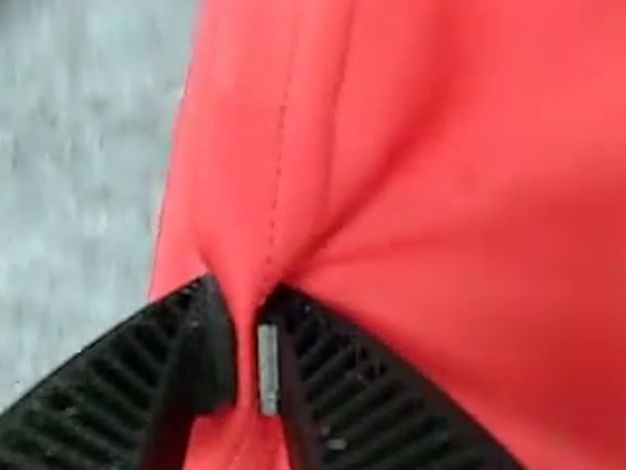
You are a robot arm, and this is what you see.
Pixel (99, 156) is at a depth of 0.170 m.
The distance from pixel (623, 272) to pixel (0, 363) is 0.124 m.
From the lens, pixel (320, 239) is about 0.136 m away.
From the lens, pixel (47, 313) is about 0.182 m away.
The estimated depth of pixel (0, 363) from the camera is 0.185 m.
